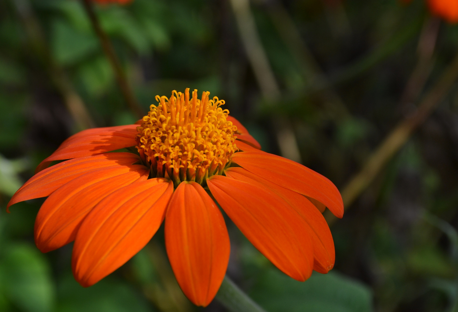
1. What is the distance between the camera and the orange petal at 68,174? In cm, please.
Around 10.3 cm.
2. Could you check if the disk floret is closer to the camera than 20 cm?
Yes
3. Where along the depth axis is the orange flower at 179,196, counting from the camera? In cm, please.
The depth is 9.9 cm.
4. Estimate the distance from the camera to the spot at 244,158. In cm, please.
11.6 cm.
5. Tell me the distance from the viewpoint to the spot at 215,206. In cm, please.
Around 9.8 cm.
